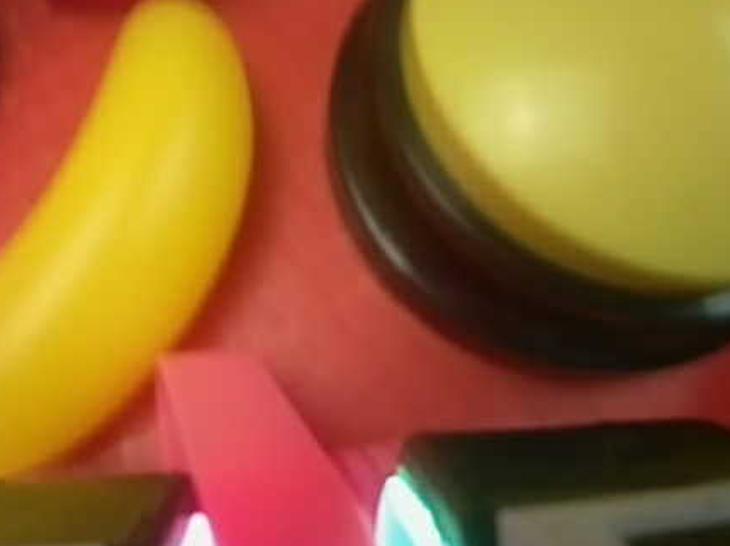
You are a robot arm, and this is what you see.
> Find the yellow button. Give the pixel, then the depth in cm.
(630, 89), 6.9 centimetres
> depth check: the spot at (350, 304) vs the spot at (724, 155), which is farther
spot at (350, 304)
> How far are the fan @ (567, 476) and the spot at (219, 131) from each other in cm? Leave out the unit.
fan not found
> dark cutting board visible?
no
